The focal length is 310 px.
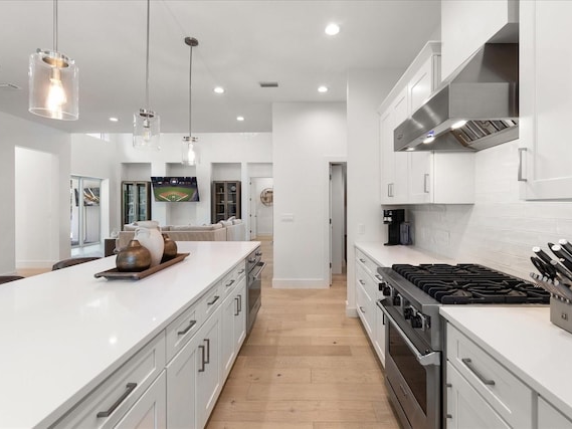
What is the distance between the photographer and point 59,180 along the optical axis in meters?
7.34

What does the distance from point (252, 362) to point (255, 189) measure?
1103cm

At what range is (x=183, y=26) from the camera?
2.97 m

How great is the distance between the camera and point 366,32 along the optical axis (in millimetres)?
2986

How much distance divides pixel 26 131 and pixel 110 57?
4191 millimetres

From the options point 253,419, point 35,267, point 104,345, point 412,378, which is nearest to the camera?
point 104,345

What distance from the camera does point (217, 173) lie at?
1133cm

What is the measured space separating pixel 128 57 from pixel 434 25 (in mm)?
3272

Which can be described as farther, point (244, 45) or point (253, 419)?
point (244, 45)

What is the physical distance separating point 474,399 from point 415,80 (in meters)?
2.17

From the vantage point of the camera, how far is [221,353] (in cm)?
202

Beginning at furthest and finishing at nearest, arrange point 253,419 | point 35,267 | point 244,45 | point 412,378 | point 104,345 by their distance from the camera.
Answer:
1. point 35,267
2. point 244,45
3. point 253,419
4. point 412,378
5. point 104,345

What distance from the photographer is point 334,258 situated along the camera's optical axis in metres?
5.87

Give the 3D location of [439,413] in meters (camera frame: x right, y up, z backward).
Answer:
(0.63, -0.82, -1.25)

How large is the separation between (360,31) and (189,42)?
172 centimetres

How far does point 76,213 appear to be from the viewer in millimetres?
9274

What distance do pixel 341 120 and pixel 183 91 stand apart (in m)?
2.44

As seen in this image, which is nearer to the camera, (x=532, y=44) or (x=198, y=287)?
(x=532, y=44)

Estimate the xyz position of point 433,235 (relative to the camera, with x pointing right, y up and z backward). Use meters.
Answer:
(1.39, -0.20, -2.86)

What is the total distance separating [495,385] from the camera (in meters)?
0.91

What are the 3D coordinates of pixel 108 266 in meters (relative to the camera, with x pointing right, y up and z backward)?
(-1.21, -0.36, -2.20)

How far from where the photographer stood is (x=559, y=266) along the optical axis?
0.99m
